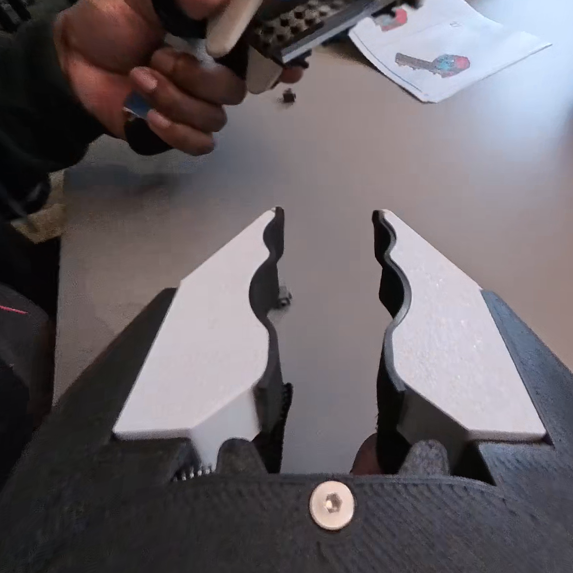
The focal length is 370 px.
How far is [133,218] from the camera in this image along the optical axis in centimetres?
28.5

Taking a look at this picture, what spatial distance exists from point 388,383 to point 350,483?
23 mm

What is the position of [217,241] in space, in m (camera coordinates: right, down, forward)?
(-0.043, -0.031, 0.251)

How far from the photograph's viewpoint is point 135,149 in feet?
0.824

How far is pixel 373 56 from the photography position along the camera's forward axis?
0.323m

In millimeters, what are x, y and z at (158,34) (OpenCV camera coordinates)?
(-76, -153, 221)

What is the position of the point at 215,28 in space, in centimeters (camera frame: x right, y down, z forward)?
(-3.7, -13.8, 19.1)

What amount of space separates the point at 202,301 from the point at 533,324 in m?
0.159

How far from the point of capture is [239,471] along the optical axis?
6.2 cm

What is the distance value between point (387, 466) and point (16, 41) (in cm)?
32.5

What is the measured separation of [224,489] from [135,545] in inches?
0.45

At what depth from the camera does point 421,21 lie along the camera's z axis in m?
0.330

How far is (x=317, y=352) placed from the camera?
0.633 feet

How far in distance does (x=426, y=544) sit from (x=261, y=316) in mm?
68

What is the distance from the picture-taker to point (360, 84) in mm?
311

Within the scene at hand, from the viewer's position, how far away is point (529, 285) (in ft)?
0.588

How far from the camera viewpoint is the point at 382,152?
0.258 m
